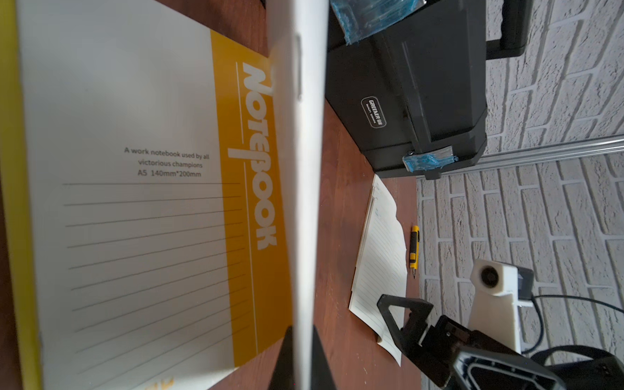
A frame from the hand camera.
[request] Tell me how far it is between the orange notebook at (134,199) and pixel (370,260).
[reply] 36.4 centimeters
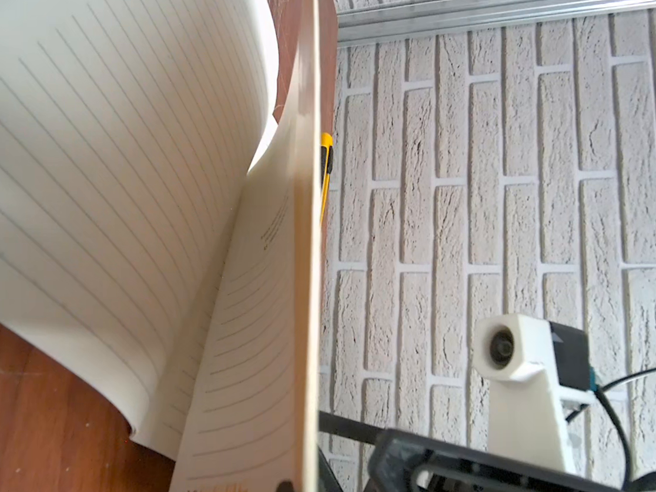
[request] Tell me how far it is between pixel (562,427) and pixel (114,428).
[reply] 19.1 centimeters
